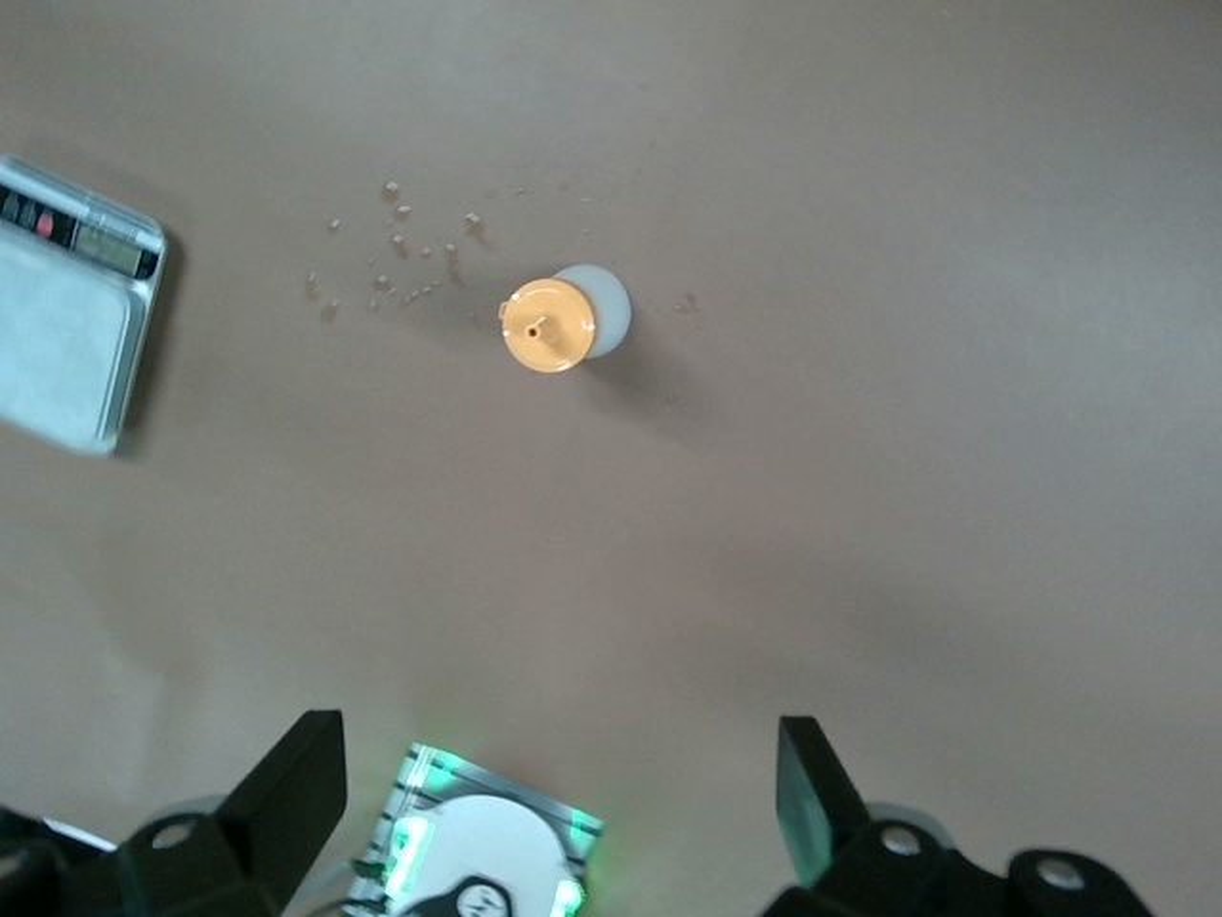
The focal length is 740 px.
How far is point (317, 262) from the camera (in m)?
0.58
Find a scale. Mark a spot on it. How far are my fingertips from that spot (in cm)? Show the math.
Where the fingertips would meet: pixel (567, 731), depth ≈ 16.4 cm
Scale: pixel (69, 306), depth ≈ 57.5 cm
Ahead = object depth - fingertip depth = 57.5 - 16.4 = 41.1 cm
Right of the fingertips ≈ -41.9 cm
Down from the fingertips ≈ -18.2 cm
Straight-line distance = √(ahead² + right² + down²) = √(41.1² + (-41.9)² + (-18.2)²) = 61.4 cm
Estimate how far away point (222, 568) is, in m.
0.66
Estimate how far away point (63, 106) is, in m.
0.57
